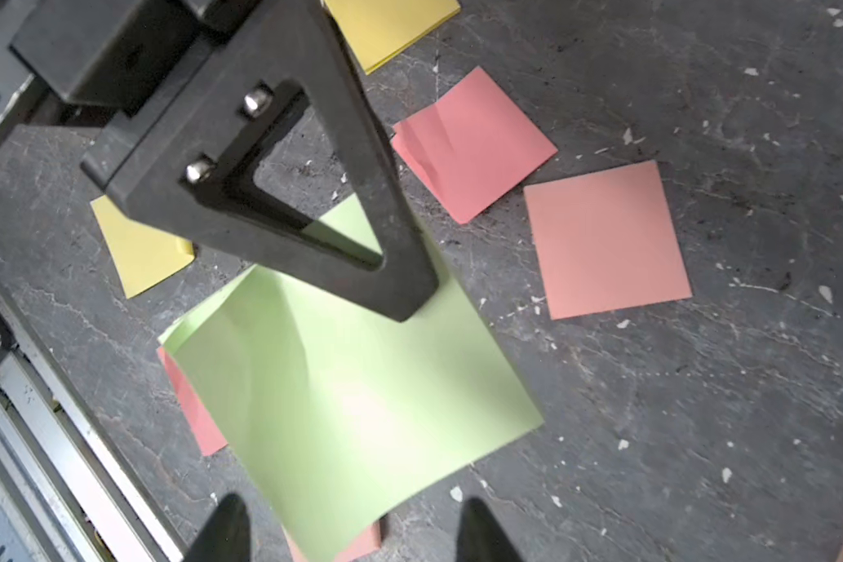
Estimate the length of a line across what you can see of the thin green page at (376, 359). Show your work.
Real size ≈ 7.8 cm
Edge pixels: (235, 453), (468, 298)
Apparent size = √((468 − 235)² + (453 − 298)²) = 280 px
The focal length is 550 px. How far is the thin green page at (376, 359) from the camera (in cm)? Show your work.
Distance = focal length × real size / apparent size = 550 × 7.8 / 280 = 15.3 cm
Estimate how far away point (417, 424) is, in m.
0.150
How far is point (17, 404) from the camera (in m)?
0.413
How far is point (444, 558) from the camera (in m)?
0.321
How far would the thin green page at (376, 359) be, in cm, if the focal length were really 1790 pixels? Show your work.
Distance = focal length × real size / apparent size = 1790 × 7.8 / 280 = 49.9 cm
